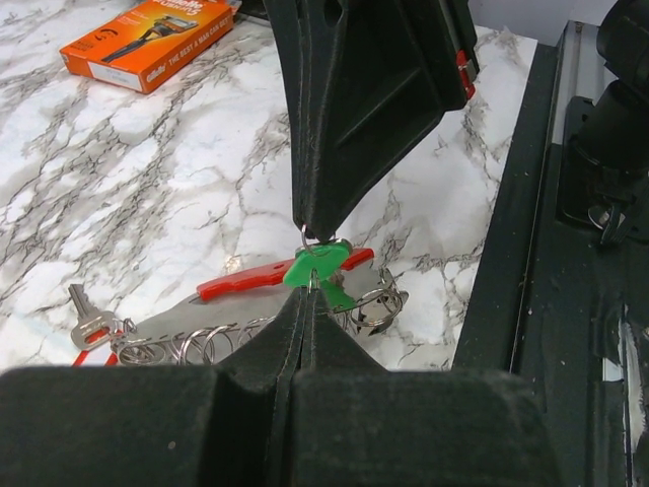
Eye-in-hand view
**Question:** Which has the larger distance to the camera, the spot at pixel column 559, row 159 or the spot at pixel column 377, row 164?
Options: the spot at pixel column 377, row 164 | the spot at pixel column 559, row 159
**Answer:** the spot at pixel column 559, row 159

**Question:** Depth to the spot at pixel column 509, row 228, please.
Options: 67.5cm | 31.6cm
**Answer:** 31.6cm

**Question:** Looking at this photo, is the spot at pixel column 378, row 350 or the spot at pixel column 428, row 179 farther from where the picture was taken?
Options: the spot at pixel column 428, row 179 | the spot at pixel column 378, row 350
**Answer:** the spot at pixel column 428, row 179

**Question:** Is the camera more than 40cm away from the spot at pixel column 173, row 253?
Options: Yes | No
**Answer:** No

